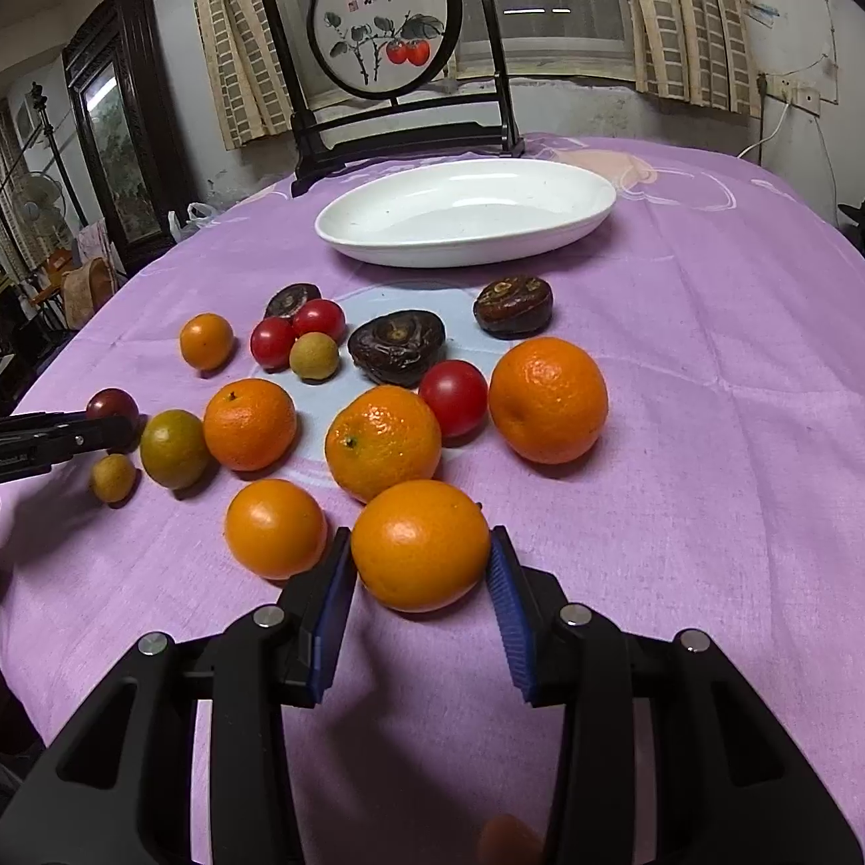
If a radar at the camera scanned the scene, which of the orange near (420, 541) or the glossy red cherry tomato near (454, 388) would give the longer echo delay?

the glossy red cherry tomato

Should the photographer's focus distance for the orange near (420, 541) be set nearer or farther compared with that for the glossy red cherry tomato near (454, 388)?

nearer

